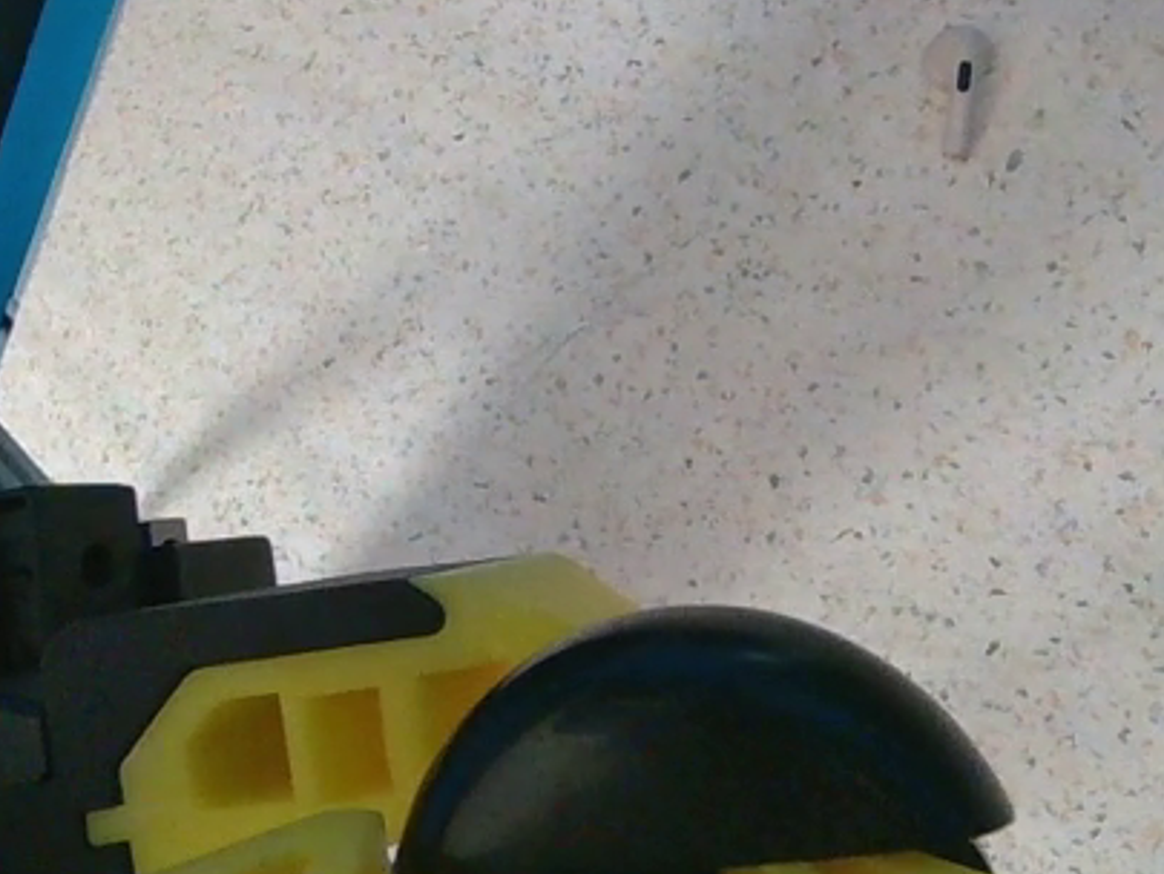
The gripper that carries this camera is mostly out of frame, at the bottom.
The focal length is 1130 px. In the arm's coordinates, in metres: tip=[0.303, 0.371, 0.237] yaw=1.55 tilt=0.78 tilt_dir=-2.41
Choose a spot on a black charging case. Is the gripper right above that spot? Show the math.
Black charging case: at (691, 737)
Spot straight below the gripper: (552, 863)
Gap right in the image ≈ 0.017 m
Gap up in the image ≈ 0.012 m
Image right, in the arm's axes = (cos(yaw), sin(yaw)) = (cos(1.55), sin(1.55)) = (0.021, 1.000)
Image up, in the arm's axes = (-sin(yaw), cos(yaw)) = (-1.000, 0.021)
Move = gap right × image right + gap up × image up = 0.017 × (0.021, 1.000) + 0.012 × (-1.000, 0.021) = (-0.012, 0.017) m
Target = tip + move = (0.303, 0.371) + (-0.012, 0.017) = (0.291, 0.388) m
Length of the move = √((-0.012)² + 0.017²) = 0.021 m
Lined up (within 0.02 m)? 0.021 ≥ 0.02, so no
